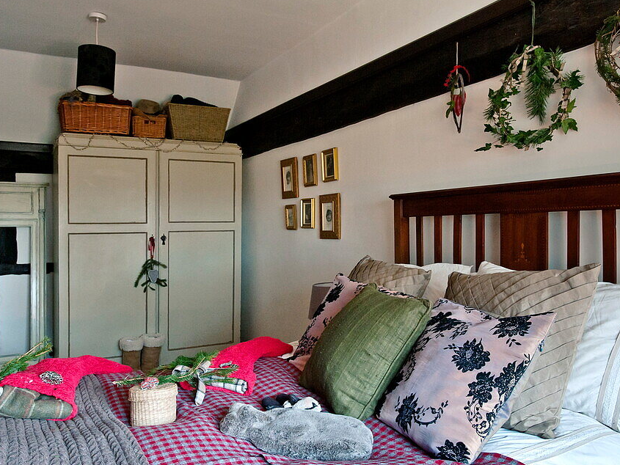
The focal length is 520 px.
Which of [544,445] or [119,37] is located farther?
[119,37]

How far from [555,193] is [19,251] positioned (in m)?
3.65

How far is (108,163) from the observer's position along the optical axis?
362 centimetres

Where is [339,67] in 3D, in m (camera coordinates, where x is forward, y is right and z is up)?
(3.07, 0.17, 0.97)

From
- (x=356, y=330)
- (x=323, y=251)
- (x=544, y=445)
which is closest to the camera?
(x=544, y=445)

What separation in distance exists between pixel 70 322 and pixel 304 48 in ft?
7.99

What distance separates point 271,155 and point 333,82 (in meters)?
0.95

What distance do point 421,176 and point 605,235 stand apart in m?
0.95

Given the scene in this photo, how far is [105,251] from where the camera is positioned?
142 inches

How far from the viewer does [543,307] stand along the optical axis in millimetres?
1423

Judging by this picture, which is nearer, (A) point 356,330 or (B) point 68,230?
(A) point 356,330

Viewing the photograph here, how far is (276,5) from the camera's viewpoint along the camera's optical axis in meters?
2.88

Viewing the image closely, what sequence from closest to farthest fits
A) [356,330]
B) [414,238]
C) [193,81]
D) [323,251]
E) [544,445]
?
[544,445] < [356,330] < [414,238] < [323,251] < [193,81]

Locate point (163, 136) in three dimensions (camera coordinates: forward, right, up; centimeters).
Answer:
(383, -109, 71)

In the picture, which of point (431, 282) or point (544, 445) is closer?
point (544, 445)

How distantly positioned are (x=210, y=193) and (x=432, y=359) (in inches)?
115

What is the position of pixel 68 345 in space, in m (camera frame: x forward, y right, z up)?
(3.50, -1.66, -0.77)

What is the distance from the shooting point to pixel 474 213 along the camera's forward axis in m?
2.12

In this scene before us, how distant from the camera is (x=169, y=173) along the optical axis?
3833mm

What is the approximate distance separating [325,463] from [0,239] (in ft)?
11.6

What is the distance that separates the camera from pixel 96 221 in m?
3.59

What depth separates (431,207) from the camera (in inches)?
92.0

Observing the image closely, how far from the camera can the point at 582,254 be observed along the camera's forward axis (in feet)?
5.89
